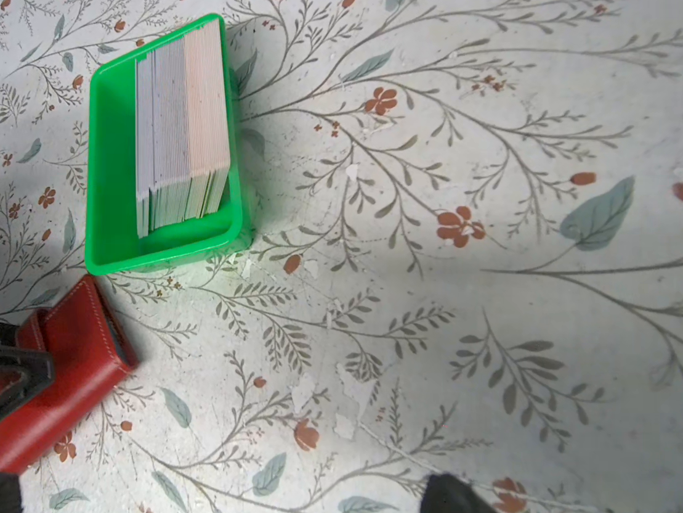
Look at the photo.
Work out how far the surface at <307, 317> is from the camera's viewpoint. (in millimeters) ~214 mm.
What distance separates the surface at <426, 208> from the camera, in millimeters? ~218 mm.
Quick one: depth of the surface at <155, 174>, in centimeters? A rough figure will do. ~20 cm.
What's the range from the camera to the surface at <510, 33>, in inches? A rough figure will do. ~9 in.
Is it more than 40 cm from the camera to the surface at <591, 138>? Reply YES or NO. NO.
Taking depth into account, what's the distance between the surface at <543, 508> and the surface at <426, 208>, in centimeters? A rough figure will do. ~12 cm.
